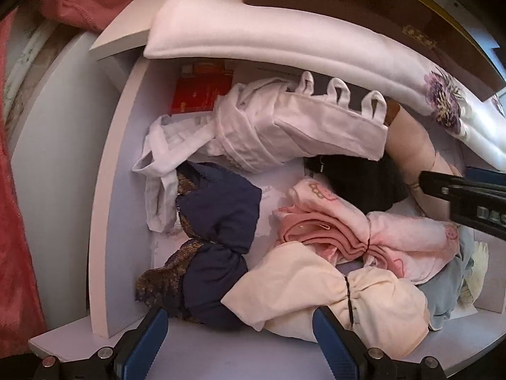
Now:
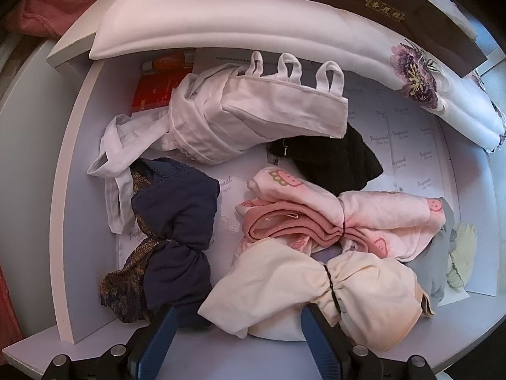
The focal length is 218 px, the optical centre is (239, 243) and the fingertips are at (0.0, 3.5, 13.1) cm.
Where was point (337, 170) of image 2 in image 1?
[367, 190]
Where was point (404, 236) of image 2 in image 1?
[420, 260]
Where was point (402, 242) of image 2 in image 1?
[418, 265]
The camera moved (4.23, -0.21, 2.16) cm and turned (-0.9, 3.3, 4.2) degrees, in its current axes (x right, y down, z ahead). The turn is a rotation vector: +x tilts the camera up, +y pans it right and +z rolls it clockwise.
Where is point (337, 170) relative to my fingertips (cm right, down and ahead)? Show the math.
In image 1: (367, 190)
Lens distortion: too large to triangulate
Depth ≈ 15.8 cm
Right of the camera ≈ 8.0 cm
Down from the camera ≈ -5.9 cm
Offset = (right, down, depth) - fingertips = (8.0, -5.9, 15.8) - (0.0, 3.5, 13.1) = (8.0, -9.4, 2.7) cm
Between the fingers? no
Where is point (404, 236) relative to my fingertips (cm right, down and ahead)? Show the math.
In image 1: (420, 260)
Lens distortion: too large to triangulate
Depth ≈ 15.2 cm
Right of the camera ≈ 14.5 cm
Down from the camera ≈ -0.6 cm
Offset = (right, down, depth) - fingertips = (14.5, -0.6, 15.2) - (0.0, 3.5, 13.1) = (14.5, -4.1, 2.1) cm
Between the fingers? no
